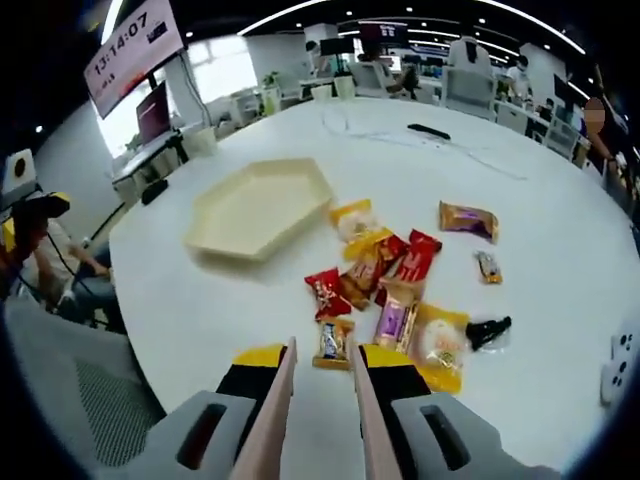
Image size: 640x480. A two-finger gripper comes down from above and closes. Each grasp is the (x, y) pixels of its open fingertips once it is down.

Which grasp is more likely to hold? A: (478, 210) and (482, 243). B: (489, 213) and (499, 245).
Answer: A

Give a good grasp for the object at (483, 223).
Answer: [[470, 205], [475, 245]]

